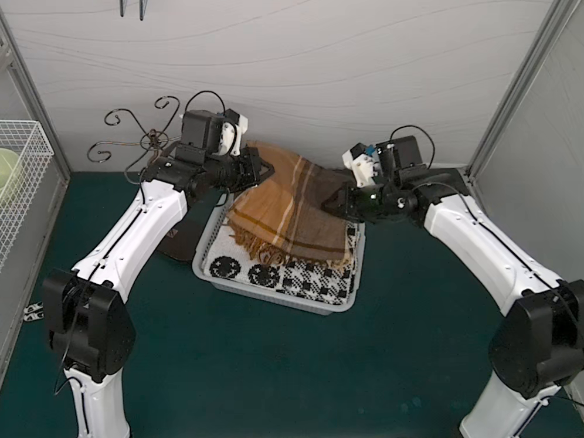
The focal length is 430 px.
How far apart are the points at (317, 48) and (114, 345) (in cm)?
78.4
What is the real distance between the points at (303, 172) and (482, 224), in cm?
39.8
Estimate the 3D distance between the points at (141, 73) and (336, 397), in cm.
83.2
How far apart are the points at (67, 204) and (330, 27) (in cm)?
82.6
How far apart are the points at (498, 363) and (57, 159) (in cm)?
112.8
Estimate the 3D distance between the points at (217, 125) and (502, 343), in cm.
49.0
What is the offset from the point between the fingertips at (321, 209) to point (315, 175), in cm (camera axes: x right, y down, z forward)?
-0.8, -7.0, 3.6
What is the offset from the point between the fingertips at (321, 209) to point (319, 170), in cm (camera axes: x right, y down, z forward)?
0.1, -8.0, 3.9
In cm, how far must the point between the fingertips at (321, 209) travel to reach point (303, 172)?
9.1
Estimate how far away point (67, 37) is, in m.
0.95
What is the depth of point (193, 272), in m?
0.91
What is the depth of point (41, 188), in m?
0.78
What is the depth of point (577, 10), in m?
0.88
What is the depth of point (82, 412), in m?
0.57
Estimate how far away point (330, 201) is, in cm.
83.5
